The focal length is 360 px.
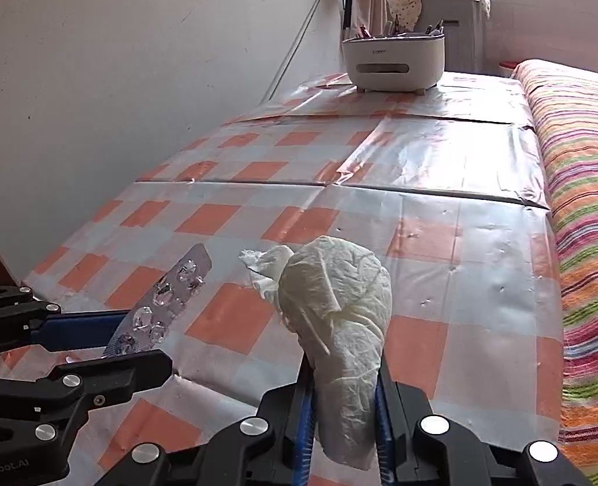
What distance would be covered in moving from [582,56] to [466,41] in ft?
3.23

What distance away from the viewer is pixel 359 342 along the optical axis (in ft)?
0.33

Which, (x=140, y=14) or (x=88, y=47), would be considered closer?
(x=88, y=47)

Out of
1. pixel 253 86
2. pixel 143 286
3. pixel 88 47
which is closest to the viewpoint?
pixel 143 286

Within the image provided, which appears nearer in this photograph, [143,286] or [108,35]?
[143,286]

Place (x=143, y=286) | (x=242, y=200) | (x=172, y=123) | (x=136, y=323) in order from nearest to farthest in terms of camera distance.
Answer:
(x=136, y=323)
(x=143, y=286)
(x=242, y=200)
(x=172, y=123)

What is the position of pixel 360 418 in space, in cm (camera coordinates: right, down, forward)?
(1.6, 4.8, 8.8)

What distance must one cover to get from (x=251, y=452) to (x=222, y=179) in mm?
415

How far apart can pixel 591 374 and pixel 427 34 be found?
27.60 inches

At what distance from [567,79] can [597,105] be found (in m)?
0.30

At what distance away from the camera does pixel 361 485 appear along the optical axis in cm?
13.5

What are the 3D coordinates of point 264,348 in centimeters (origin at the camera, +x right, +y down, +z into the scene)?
(-2.2, 6.6, 21.7)

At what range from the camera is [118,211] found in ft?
1.51

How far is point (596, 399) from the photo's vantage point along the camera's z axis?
146 millimetres

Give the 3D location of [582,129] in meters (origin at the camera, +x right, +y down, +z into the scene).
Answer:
(0.450, -0.199, 0.420)

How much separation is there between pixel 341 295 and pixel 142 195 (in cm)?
45.6

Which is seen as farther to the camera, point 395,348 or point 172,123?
point 172,123

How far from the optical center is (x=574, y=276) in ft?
0.77

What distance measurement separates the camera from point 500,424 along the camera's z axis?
139 millimetres

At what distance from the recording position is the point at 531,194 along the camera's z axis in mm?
293

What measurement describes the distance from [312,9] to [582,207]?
4.308 ft

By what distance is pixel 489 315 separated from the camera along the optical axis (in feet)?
0.65

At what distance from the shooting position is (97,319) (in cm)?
15.2
